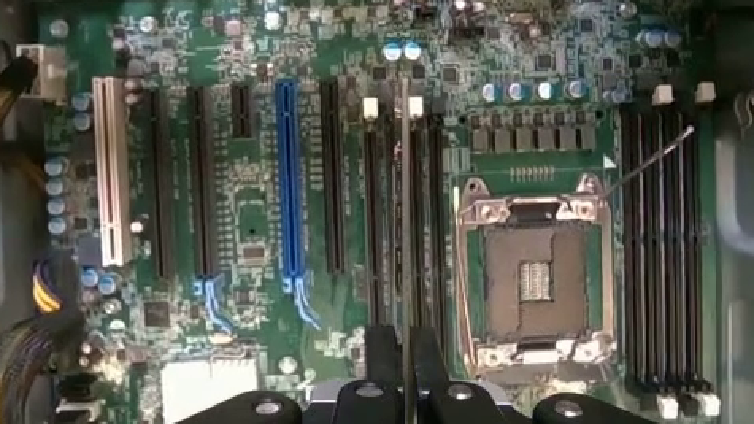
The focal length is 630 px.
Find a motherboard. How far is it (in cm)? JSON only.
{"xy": [472, 158], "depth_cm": 30.0}
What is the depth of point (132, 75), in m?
0.292
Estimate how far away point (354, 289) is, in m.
0.301
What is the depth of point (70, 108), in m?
0.293
